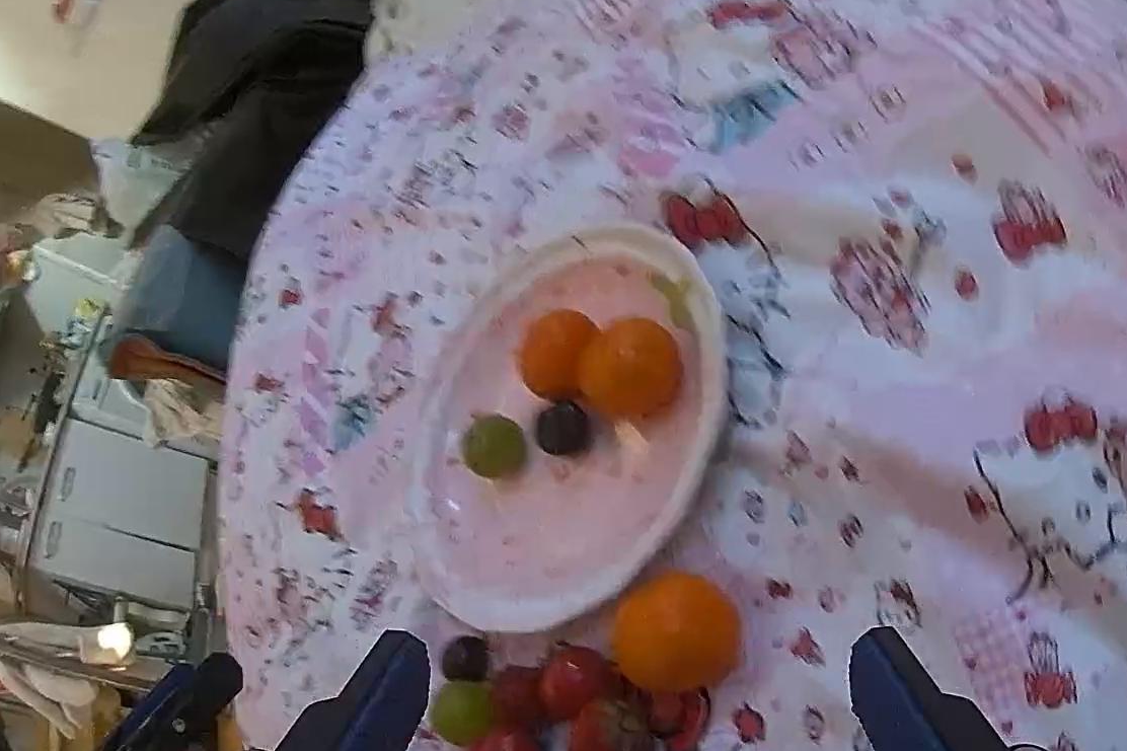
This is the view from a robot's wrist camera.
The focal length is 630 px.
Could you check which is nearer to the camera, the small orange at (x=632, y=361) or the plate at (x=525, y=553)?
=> the small orange
